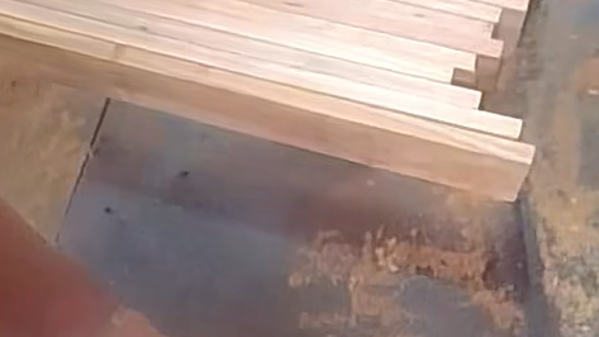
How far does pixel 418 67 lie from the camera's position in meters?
0.67

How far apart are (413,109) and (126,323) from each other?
296mm

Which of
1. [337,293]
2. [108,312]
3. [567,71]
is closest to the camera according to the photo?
[108,312]

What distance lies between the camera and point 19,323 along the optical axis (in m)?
0.47

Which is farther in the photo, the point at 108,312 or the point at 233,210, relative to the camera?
the point at 233,210

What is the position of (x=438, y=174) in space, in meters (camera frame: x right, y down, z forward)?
(0.120, 0.005, 0.682)

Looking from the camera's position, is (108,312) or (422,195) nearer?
(108,312)

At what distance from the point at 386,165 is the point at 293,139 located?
3.40 inches

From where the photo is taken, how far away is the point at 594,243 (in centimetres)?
66.0

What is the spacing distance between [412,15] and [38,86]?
120.7 centimetres

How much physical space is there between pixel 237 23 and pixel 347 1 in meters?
0.10

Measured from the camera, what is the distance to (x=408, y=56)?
68.1cm

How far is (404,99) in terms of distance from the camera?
0.66m

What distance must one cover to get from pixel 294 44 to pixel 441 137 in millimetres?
155

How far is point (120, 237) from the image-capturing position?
0.68 m

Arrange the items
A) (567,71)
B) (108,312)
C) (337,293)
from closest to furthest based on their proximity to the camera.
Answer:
1. (108,312)
2. (337,293)
3. (567,71)

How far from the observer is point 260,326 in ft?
2.09

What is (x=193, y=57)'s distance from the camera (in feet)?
2.27

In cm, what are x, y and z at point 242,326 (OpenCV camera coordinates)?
(-4.6, 12.7, 63.9)

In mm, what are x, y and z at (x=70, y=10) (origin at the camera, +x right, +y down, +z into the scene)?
(-211, -145, 731)

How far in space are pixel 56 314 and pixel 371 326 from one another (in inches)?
10.11

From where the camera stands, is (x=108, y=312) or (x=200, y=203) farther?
(x=200, y=203)

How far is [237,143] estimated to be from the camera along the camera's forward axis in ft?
2.39
